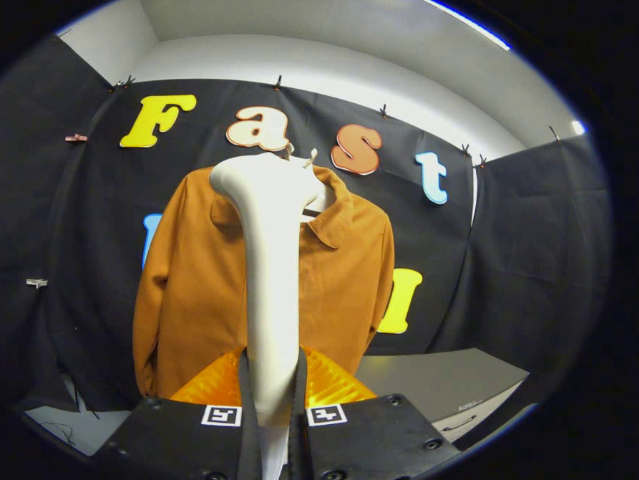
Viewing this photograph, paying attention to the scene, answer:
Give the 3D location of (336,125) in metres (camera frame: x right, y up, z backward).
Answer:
(0.093, 0.545, -0.867)

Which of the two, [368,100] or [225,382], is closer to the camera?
[225,382]

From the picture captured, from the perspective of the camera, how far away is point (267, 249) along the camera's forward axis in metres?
0.115

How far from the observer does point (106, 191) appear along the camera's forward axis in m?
0.577

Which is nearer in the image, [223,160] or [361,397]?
[361,397]

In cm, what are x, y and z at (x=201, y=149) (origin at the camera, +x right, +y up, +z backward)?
(-41.0, 38.6, -71.1)

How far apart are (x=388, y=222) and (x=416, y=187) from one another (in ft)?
1.980

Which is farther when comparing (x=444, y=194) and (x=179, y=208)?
(x=444, y=194)

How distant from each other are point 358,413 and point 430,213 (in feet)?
3.324

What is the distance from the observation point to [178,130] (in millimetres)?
683

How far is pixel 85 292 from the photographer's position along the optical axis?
1.688 ft

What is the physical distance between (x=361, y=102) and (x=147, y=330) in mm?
1230

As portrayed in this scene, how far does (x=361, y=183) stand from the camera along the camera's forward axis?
87.1 cm

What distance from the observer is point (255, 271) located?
114mm

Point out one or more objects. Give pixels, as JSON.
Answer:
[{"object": "hanger", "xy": [313, 207]}]

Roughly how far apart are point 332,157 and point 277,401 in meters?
0.884

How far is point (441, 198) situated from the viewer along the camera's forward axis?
3.116 ft

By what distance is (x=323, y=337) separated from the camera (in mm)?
358
